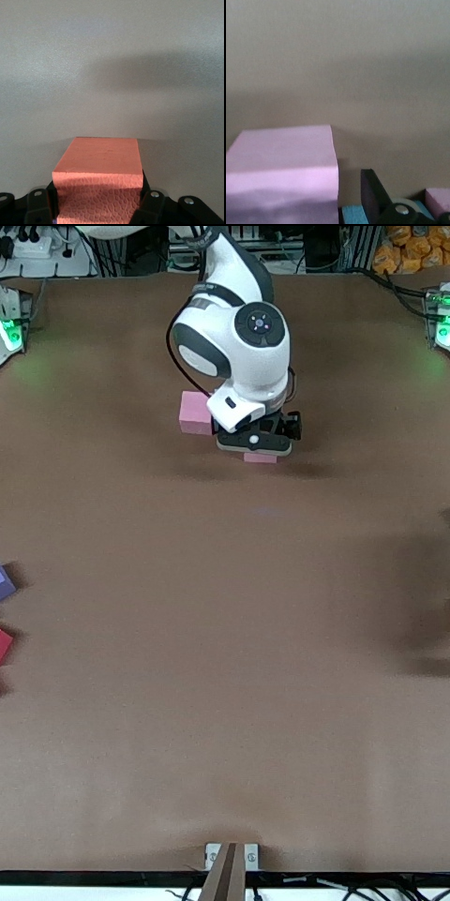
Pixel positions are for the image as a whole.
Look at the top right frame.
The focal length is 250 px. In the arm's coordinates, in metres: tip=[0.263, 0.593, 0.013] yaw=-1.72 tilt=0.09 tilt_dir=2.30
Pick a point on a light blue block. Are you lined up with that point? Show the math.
Light blue block: at (352, 217)
Going straight down, the gripper lands at: (289, 173)
Gap right in the image: about 0.043 m
Gap up in the image: about -0.035 m
Image right, in the arm's axes = (cos(yaw), sin(yaw)) = (cos(-1.72), sin(-1.72)) = (-0.149, -0.989)
Image up, in the arm's axes = (-sin(yaw), cos(yaw)) = (0.989, -0.149)
Move = gap right * image right + gap up * image up = 0.043 * (-0.149, -0.989) + (-0.035) * (0.989, -0.149) = (-0.041, -0.037) m
Target = tip + move = (0.263, 0.593) + (-0.041, -0.037) = (0.222, 0.556) m
Length of the move = sqrt((-0.041)^2 + (-0.037)^2) = 0.055 m
Lined up (within 0.02 m)? 0.055 >= 0.02, so no
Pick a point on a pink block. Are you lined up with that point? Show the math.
Pink block: at (278, 166)
Going straight down, the gripper lands at: (289, 173)
Gap right in the image: about -0.001 m
Gap up in the image: about 0.027 m
Image right, in the arm's axes = (cos(yaw), sin(yaw)) = (cos(-1.72), sin(-1.72)) = (-0.149, -0.989)
Image up, in the arm's axes = (-sin(yaw), cos(yaw)) = (0.989, -0.149)
Move = gap right * image right + gap up * image up = -0.001 * (-0.149, -0.989) + 0.027 * (0.989, -0.149) = (0.027, -0.003) m
Target = tip + move = (0.263, 0.593) + (0.027, -0.003) = (0.290, 0.590) m
Length of the move = sqrt(0.027^2 + (-0.003)^2) = 0.027 m
Lined up (within 0.02 m)? 0.027 >= 0.02, so no
